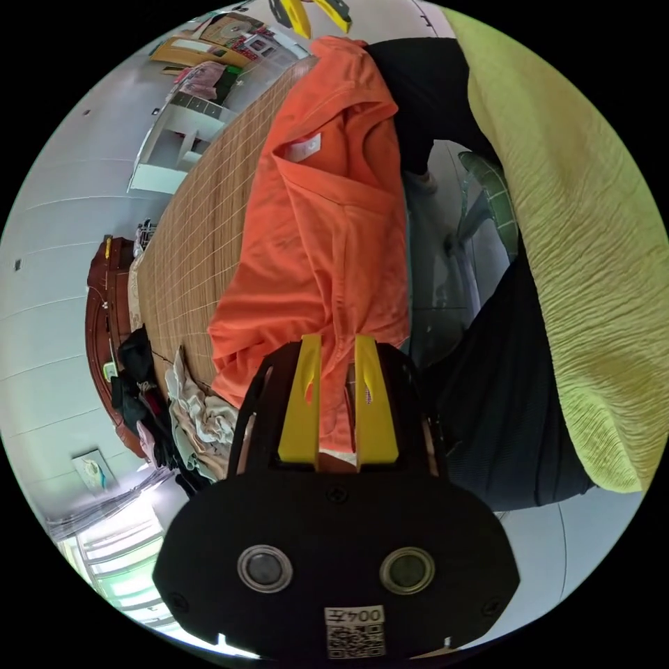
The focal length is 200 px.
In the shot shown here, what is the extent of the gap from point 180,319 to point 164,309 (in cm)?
32.1

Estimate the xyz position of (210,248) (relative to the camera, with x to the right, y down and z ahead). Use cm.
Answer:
(-37.4, -27.2, 47.4)

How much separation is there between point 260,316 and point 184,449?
0.72 metres

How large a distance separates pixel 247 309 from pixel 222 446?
2.150ft

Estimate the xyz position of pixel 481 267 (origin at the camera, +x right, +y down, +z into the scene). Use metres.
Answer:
(0.671, -0.339, 0.727)

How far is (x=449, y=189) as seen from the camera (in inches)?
27.07

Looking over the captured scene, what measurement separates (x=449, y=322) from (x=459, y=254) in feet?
1.10

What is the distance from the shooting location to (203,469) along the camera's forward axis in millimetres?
548

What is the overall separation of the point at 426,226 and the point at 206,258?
0.94m

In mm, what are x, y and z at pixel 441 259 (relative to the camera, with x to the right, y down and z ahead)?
(493, -382, 807)

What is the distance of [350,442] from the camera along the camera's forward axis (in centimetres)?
25.4

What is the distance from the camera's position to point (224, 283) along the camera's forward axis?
452 millimetres

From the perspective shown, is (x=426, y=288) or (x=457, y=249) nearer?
(x=457, y=249)

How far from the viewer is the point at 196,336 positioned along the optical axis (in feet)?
2.00

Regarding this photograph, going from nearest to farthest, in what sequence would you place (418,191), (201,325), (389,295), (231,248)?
(389,295) → (231,248) → (201,325) → (418,191)

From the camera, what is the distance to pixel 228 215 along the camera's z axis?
0.41 meters

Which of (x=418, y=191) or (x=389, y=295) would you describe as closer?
(x=389, y=295)

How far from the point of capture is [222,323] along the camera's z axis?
0.977ft

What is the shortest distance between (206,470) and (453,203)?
1564mm

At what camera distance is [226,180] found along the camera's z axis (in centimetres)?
40.1

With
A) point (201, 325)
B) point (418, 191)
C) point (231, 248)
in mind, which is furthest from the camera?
point (418, 191)

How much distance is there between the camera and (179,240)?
611mm

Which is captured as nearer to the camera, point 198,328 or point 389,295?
point 389,295
